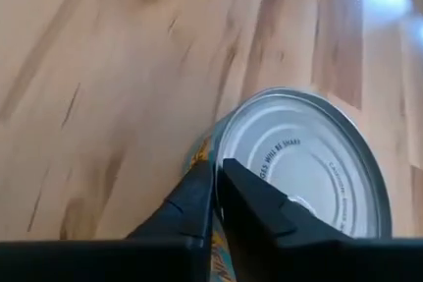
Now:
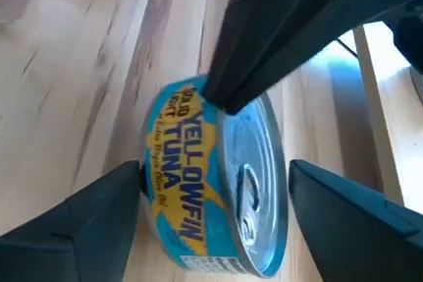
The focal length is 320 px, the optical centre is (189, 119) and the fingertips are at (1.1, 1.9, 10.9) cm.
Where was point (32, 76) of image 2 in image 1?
[175, 34]
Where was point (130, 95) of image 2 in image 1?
[258, 55]
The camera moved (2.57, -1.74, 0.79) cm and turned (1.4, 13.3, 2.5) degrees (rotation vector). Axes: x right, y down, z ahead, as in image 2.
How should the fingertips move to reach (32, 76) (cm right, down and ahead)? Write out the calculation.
Same point in image 1: (175, 34)
Lens distortion: small
With the camera's turn undone = (175, 34) rotated by (-1.4, -13.3, -2.5) degrees = (95, 42)
Disparity in x = 95 − 32 = 63 px
Pixels from centre = 95 − 189 = -94 px
Depth = (focal length × move right − pixels from centre × move ahead) / disparity = (320 × 2.57 − (-94) × 0.79) / 63 = (822.4 − (-74.26)) / 63 = 896.66 / 63 = 14.2 cm
Right of the camera = (x − centre x) × depth / focal length = (32 − 189) × 14.2 / 320 = -7.0 cm
Down from the camera = (y − centre y) × depth / focal length = (76 − 119) × 14.2 / 320 = -1.9 cm
From the fingertips = (right, down, depth) − fingertips = (-7.0, -1.9, 14.2) − (1.1, 1.9, 10.9) = (-8.1, -3.8, 3.3) cm
Between the fingers? no
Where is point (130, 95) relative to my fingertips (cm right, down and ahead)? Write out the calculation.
Same point in image 1: (258, 55)
Lens distortion: small
With the camera's turn undone = (258, 55) rotated by (-1.4, -13.3, -2.5) degrees = (180, 63)
Disparity in x = 180 − 130 = 50 px
Pixels from centre = 180 − 189 = -9 px
Depth = (focal length × move right − pixels from centre × move ahead) / disparity = (320 × 2.57 − (-9) × 0.79) / 50 = (822.4 − (-7.11)) / 50 = 829.51 / 50 = 16.6 cm
Right of the camera = (x − centre x) × depth / focal length = (130 − 189) × 16.6 / 320 = -3.1 cm
Down from the camera = (y − centre y) × depth / focal length = (95 − 119) × 16.6 / 320 = -1.2 cm
From the fingertips = (right, down, depth) − fingertips = (-3.1, -1.2, 16.6) − (1.1, 1.9, 10.9) = (-4.2, -3.1, 5.7) cm
Between the fingers? no
